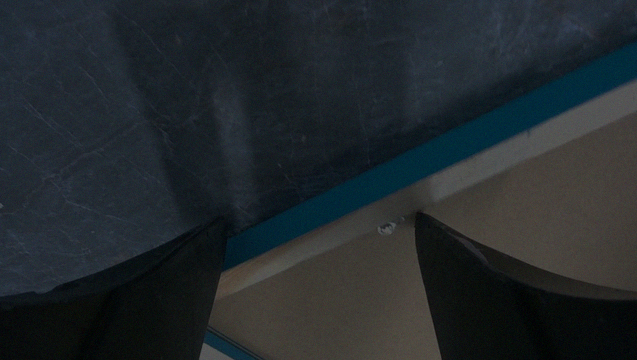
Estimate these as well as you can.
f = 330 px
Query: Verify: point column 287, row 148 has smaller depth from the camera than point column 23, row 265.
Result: Yes.
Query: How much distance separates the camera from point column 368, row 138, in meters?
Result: 0.132 m.
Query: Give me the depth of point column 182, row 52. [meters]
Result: 0.104 m.
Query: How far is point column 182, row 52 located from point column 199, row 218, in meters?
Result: 0.074 m.
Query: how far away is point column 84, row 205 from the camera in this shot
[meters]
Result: 0.135 m.
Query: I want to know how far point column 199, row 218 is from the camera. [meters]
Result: 0.147 m.
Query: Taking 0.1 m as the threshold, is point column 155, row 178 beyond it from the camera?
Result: Yes.
